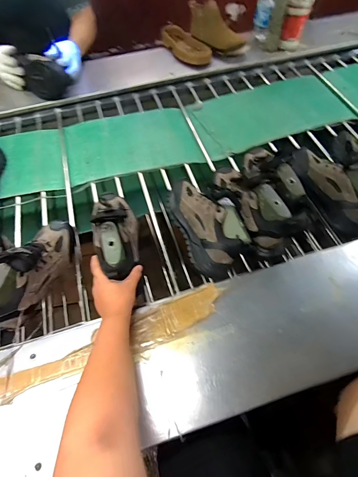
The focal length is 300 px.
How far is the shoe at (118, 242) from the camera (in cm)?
65.8
